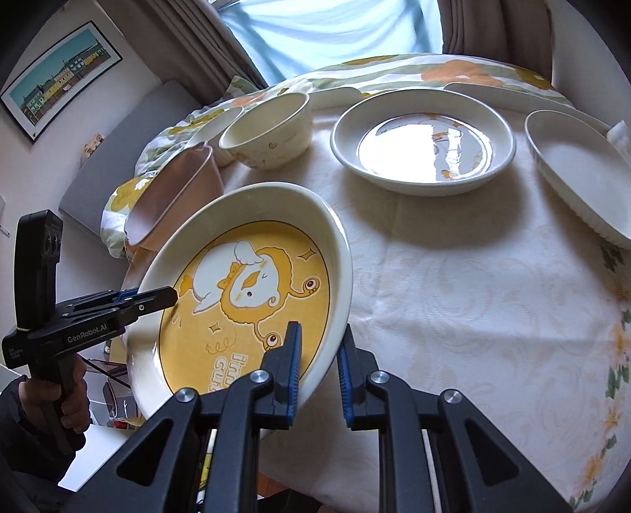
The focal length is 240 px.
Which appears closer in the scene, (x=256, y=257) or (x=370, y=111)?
(x=256, y=257)

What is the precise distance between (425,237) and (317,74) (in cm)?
105.0

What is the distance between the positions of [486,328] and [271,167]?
25.3 centimetres

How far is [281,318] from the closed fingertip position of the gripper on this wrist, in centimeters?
2.6

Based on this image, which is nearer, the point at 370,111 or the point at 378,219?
the point at 378,219

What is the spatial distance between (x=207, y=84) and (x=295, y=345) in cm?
184.4

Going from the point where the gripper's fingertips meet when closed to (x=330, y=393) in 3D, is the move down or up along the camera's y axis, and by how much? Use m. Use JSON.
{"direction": "down", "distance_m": 0.039}

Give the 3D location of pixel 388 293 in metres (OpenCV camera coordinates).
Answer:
(0.046, 0.016, 0.150)

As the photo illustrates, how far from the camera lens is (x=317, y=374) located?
9.2 cm

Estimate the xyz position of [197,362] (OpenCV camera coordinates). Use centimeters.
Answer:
(-8.5, 6.7, 14.8)

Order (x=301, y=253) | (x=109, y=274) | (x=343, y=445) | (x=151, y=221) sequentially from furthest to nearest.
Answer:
1. (x=109, y=274)
2. (x=151, y=221)
3. (x=301, y=253)
4. (x=343, y=445)

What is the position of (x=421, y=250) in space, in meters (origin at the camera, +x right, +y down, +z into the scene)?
(0.072, -0.013, 0.155)

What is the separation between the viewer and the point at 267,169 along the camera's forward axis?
259mm

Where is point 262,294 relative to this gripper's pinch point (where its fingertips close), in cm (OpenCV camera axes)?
(-3.6, -1.9, 2.8)

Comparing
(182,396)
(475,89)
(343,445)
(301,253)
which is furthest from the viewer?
(475,89)

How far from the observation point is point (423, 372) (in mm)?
120

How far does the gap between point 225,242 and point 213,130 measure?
28.5 cm

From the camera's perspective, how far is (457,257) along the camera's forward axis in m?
0.143

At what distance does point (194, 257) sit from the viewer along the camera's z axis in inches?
7.99

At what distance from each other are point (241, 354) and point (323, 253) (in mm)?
82

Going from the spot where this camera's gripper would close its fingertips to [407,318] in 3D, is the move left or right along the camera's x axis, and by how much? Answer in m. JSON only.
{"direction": "right", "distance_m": 0.054}

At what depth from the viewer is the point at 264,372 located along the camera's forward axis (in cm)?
7.8

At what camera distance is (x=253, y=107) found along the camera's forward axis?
0.265 metres

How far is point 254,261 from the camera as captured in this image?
173mm

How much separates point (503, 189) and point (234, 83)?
1.679 meters

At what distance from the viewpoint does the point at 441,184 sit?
0.140 m

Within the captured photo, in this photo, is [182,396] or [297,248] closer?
[182,396]
